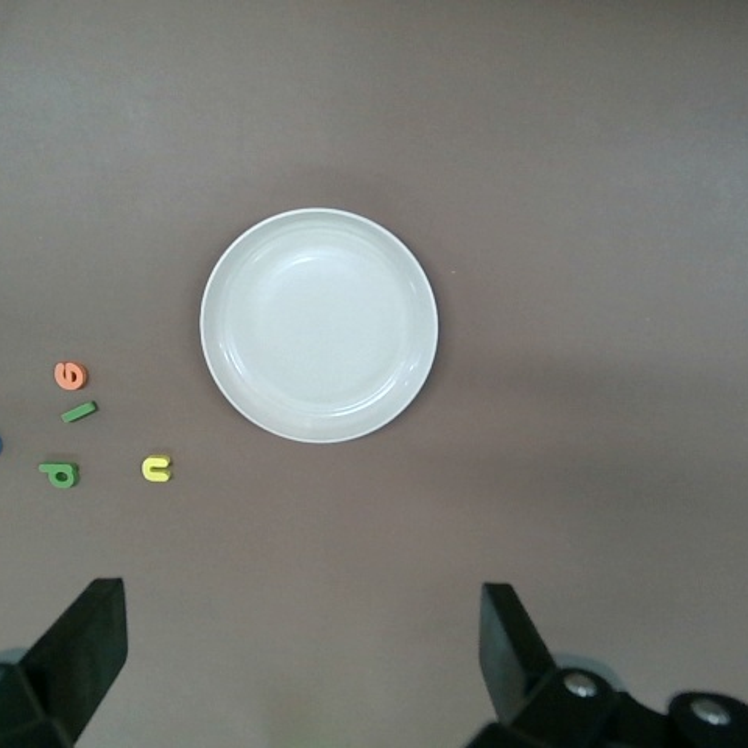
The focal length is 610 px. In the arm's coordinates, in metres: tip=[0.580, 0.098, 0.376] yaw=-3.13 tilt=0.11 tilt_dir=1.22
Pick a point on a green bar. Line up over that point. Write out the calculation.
Green bar: at (86, 409)
Where the gripper would land: (347, 353)
Offset right in the picture ≈ -0.239 m
Offset up in the picture ≈ -0.049 m
Picture right, in the arm's axes = (cos(yaw), sin(yaw)) = (cos(-3.13), sin(-3.13)) = (-1.000, -0.012)
Picture up, in the arm's axes = (-sin(yaw), cos(yaw)) = (0.012, -1.000)
Move = offset right × picture right + offset up × picture up = -0.239 × (-1.000, -0.012) + (-0.049) × (0.012, -1.000) = (0.238, 0.052) m
Target = tip + move = (0.580, 0.098) + (0.238, 0.052) = (0.818, 0.150) m
Distance to move = √(0.238² + 0.052²) = 0.244 m
Lined up before moving (within 0.02 m)? 0.244 ≥ 0.02, so no
